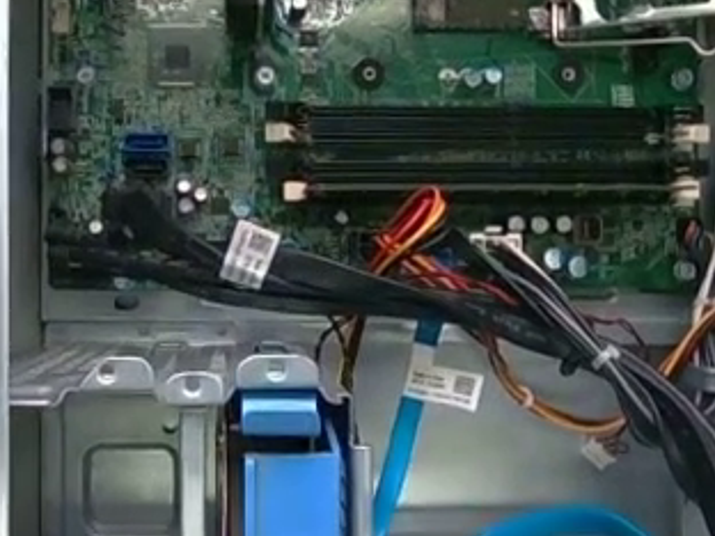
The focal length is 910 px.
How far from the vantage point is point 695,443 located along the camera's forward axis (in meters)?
0.276

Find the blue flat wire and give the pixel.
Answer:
(519,527)

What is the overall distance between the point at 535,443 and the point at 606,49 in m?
0.153

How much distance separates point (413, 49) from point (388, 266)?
0.103m

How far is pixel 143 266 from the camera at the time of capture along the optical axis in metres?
0.276

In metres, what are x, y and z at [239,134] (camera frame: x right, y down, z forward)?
(-0.044, -0.050, 0.334)

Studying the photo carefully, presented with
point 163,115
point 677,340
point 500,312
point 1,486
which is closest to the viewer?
point 1,486

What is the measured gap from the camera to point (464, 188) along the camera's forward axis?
0.334m

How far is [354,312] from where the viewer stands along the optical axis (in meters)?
0.279

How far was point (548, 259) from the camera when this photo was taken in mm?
344

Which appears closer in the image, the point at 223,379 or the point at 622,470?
the point at 223,379

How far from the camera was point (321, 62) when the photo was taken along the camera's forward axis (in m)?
0.339

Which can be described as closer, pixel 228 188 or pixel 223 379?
pixel 223 379

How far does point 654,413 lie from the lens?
0.285 m

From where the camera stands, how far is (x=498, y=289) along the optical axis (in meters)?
0.293

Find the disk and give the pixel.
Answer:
(278, 456)

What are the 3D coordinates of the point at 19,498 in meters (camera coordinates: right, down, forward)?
(-0.115, 0.079, 0.300)

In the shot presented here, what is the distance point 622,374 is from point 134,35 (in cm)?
20.4

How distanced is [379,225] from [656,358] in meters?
0.116
